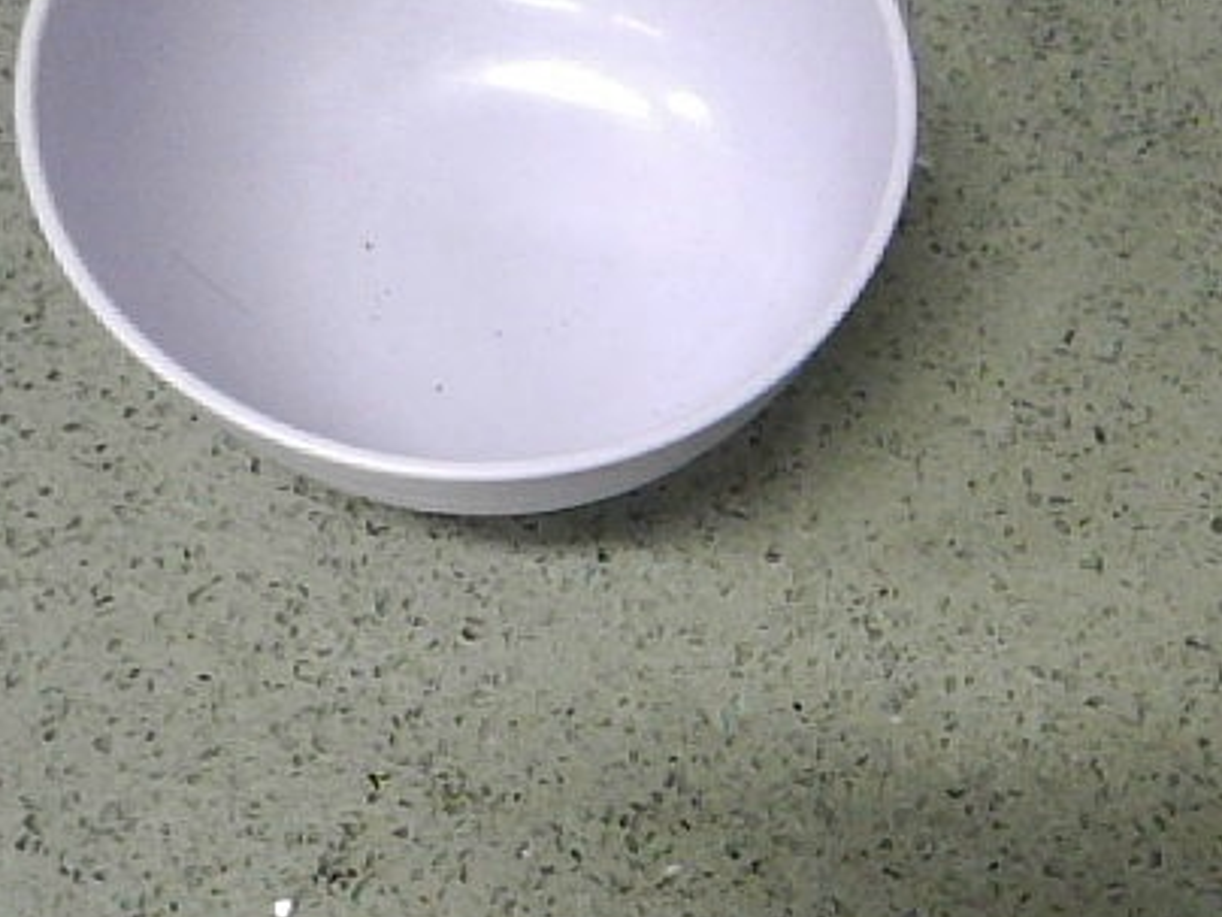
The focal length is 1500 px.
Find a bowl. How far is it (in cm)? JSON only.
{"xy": [491, 246], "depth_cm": 27.3}
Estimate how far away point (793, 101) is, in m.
0.26
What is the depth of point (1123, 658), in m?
0.27
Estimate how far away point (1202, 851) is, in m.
0.26
